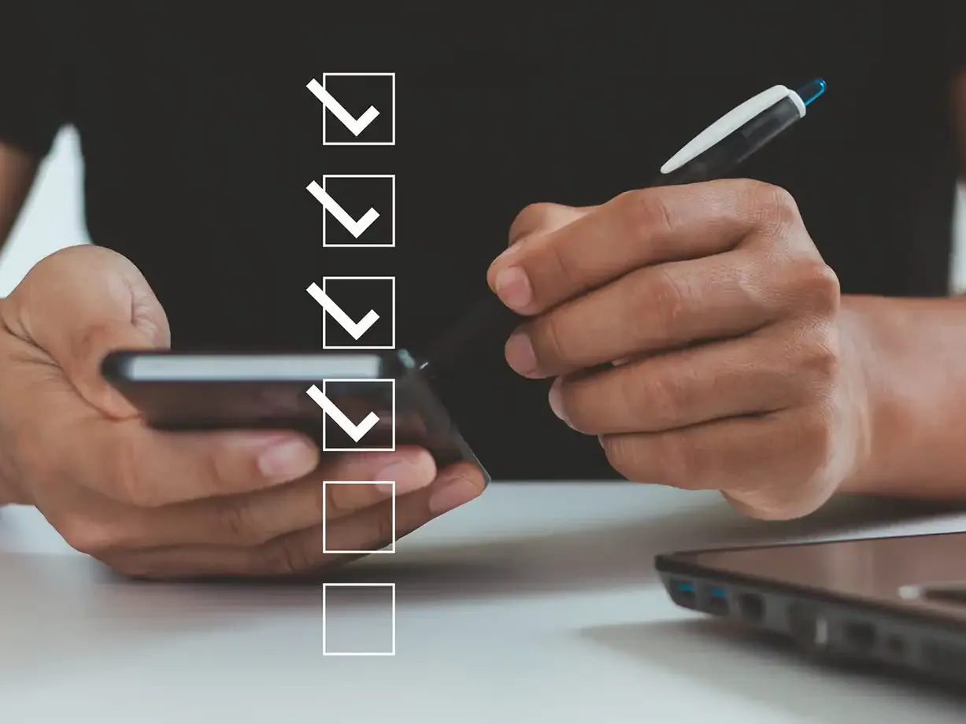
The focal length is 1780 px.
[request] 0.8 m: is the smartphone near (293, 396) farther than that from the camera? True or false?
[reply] false
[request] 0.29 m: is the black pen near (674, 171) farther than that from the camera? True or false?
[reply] true
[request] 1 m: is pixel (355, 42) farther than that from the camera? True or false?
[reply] false
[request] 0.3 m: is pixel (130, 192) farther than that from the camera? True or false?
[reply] true
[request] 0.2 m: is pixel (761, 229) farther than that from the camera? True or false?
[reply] true
